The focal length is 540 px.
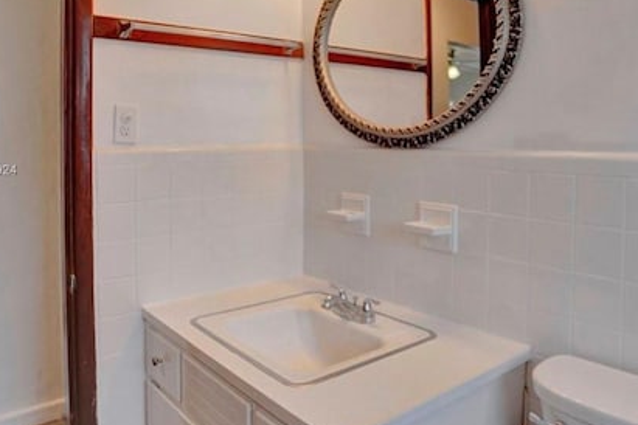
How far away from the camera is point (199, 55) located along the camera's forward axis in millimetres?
1593

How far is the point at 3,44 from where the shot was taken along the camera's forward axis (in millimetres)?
2058

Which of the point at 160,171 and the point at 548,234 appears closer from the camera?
the point at 548,234

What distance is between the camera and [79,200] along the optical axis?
4.68 ft

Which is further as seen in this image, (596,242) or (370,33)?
(370,33)

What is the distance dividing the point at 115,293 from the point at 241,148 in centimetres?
57

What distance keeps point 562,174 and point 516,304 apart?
0.33 m

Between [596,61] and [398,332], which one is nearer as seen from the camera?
[596,61]

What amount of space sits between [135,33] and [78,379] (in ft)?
3.14

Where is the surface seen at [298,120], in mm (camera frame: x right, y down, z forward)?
(-69, -319, 1835)

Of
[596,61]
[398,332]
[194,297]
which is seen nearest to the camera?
[596,61]

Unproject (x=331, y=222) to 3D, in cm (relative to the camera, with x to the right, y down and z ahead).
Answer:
(4, 3, 177)

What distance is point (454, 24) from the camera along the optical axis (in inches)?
53.3

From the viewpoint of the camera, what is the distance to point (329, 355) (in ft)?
4.91

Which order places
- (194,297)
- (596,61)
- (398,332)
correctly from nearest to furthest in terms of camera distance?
(596,61) < (398,332) < (194,297)

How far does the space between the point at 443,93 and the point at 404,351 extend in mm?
646

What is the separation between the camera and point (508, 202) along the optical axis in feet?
4.20

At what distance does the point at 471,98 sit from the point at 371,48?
409 mm

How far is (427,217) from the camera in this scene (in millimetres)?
1453

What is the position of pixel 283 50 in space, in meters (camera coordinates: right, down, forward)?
(-0.12, -0.54, 1.76)

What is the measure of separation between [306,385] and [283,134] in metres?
0.95

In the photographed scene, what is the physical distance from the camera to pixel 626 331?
3.66 ft

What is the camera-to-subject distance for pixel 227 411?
122cm
